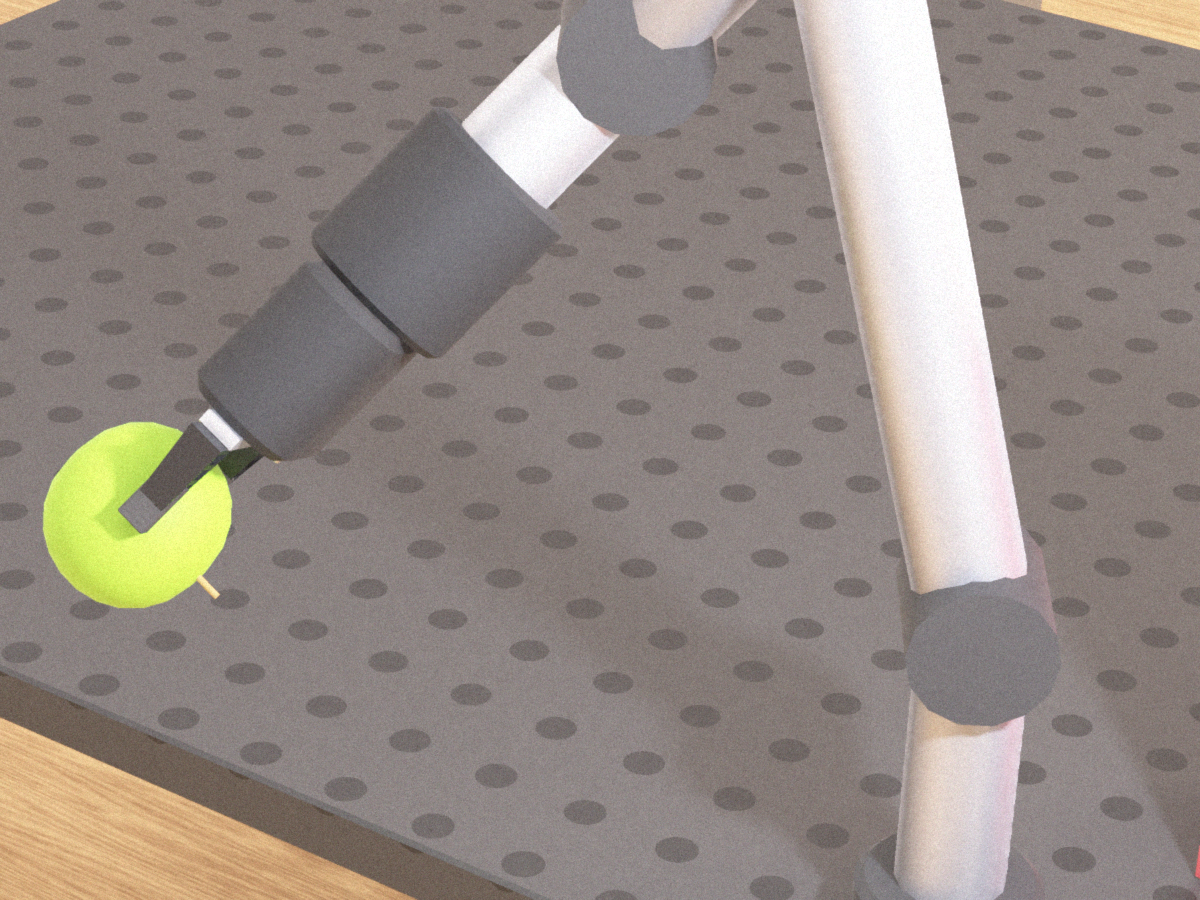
[INFO] point (905, 813) depth: 1.25 m.
[INFO] line length point (120, 23) to point (275, 232): 0.35 m.
[INFO] depth of point (120, 23): 2.15 m.
[INFO] z offset point (275, 232) from point (1005, 846): 0.61 m.
[INFO] point (1015, 157) camera range: 2.00 m.
[INFO] viewer distance to point (893, 711): 1.44 m.
[INFO] point (375, 549) camera range: 1.55 m.
